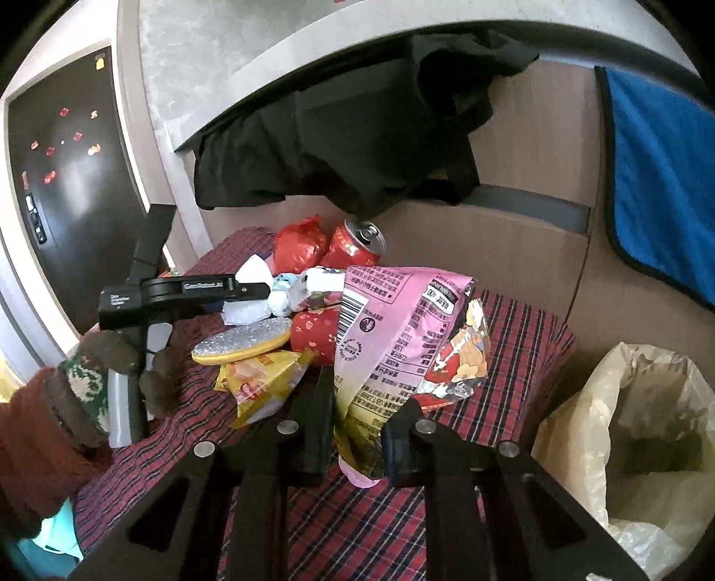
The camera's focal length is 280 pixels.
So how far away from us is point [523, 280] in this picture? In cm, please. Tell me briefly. Roughly 24.7 cm from the viewpoint.
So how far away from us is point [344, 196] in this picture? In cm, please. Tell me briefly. Roughly 27.3 cm from the viewpoint.
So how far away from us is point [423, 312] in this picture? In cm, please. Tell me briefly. Roughly 8.8 cm from the viewpoint.
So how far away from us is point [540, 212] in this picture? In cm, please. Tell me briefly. Roughly 20.2 cm from the viewpoint.
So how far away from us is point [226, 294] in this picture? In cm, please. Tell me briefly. Roughly 21.1 cm from the viewpoint.
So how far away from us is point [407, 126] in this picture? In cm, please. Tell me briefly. Roughly 19.2 cm from the viewpoint.
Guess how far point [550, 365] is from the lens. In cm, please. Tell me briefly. Close to 21.4 cm.
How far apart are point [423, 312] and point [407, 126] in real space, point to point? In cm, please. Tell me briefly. Around 18.3 cm, point to point.
